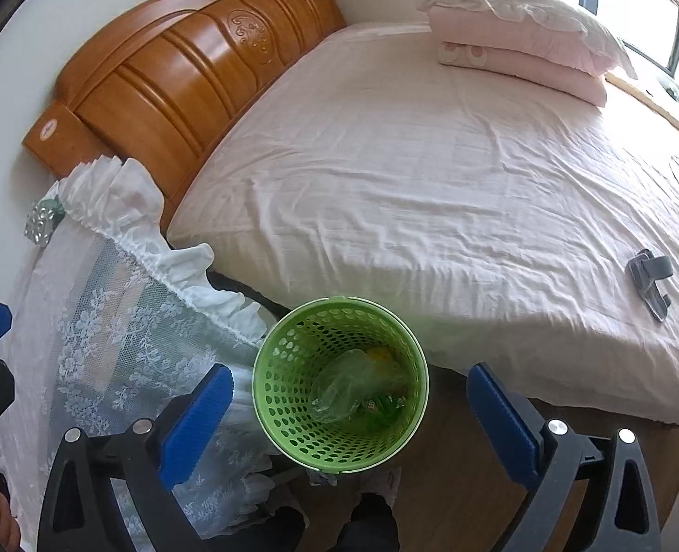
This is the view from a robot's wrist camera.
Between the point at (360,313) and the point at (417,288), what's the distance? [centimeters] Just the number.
10.0
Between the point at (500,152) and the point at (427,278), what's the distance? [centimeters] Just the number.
37.8
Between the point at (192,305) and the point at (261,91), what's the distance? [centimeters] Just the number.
89.6
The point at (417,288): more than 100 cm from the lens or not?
No
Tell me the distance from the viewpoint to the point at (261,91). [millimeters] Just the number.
874
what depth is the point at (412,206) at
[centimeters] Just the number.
52.7
